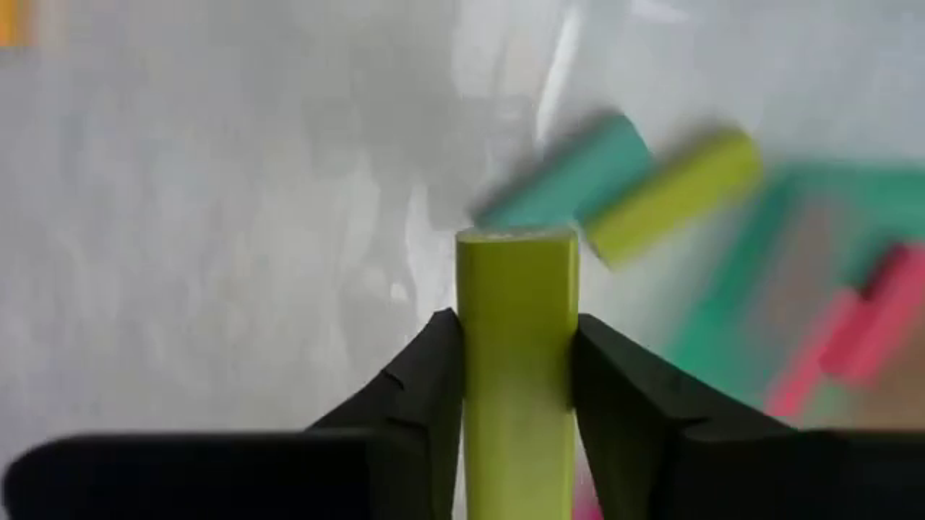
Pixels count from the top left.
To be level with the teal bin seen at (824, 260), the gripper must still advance 122mm.
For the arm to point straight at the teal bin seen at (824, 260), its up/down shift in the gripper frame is 26mm down.
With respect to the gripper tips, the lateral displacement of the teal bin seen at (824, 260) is 171mm to the right.
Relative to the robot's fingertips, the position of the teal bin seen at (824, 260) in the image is higher.
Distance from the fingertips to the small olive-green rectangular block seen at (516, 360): 14mm.
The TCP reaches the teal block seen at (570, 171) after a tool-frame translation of 35mm to the right, 22mm up and 98mm forward.
